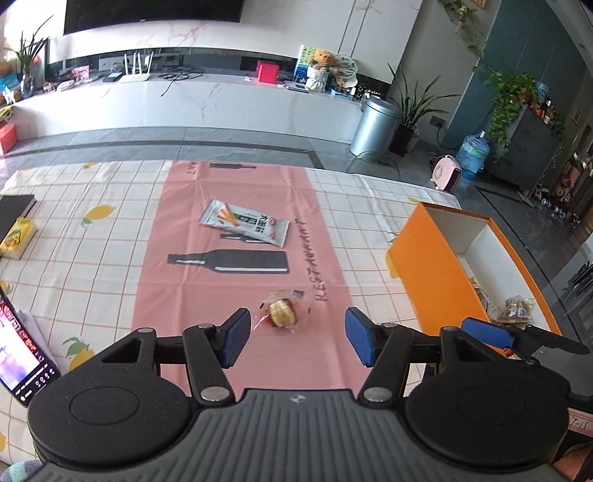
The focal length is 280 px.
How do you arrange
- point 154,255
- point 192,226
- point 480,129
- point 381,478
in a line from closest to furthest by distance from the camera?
point 381,478 → point 154,255 → point 192,226 → point 480,129

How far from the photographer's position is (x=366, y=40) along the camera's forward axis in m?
1.490

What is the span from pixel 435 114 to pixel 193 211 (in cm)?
242.9

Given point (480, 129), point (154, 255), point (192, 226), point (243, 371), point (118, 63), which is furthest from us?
point (480, 129)

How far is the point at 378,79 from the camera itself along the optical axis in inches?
68.25

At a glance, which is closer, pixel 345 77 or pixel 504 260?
pixel 504 260

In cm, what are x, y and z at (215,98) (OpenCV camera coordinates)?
(-49.0, -88.9, 142.8)

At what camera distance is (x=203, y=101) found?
142.4 cm

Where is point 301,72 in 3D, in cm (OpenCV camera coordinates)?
(3.1, -118.3, 160.7)

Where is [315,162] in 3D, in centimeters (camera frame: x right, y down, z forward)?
(10.3, -48.5, 153.5)

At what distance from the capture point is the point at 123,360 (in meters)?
0.073

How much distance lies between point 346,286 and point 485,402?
0.359 metres

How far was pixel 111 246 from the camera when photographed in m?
0.345

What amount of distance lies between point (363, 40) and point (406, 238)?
1792 millimetres

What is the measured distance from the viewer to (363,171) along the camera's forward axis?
5.305ft

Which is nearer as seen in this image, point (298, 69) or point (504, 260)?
point (504, 260)

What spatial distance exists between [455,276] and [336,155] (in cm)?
148.1

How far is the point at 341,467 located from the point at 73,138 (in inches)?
76.82

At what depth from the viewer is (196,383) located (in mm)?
63

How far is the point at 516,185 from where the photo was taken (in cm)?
247.9

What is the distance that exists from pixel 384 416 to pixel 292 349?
0.908 feet

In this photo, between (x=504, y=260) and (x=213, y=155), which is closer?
(x=504, y=260)

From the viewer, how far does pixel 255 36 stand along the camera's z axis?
1.369 m
